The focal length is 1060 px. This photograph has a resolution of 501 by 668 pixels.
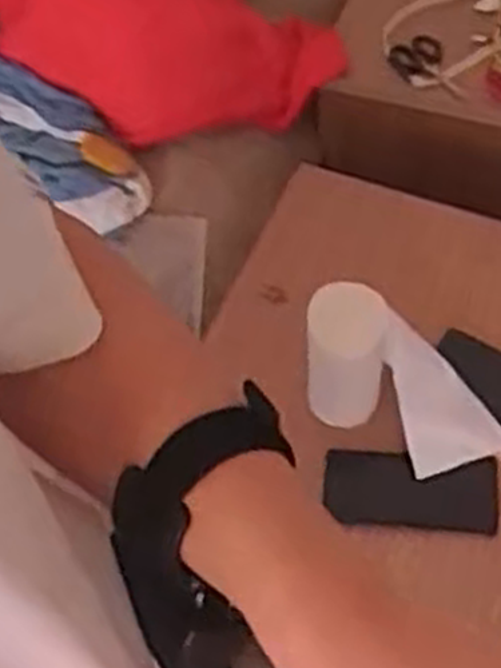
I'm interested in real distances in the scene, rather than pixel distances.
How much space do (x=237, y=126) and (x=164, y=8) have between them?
188mm

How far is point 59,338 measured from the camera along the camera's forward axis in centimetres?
40.5

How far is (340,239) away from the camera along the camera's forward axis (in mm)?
1243

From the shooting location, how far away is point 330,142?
1.582 meters

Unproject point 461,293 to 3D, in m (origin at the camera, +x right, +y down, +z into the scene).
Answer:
(0.249, -0.049, 1.242)

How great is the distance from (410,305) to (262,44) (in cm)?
47.3

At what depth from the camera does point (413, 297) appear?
4.073 ft

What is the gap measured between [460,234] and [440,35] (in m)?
0.403

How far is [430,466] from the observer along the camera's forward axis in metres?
1.048

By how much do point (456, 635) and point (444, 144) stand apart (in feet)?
4.010

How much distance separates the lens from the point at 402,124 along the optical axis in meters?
1.496

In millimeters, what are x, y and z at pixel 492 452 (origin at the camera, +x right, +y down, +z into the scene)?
(244, 118, 1066)

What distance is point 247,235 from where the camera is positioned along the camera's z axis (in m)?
1.494

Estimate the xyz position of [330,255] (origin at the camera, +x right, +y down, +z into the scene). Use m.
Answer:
(0.094, -0.092, 1.239)

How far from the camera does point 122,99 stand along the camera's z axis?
1445mm

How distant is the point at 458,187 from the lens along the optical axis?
5.262 feet
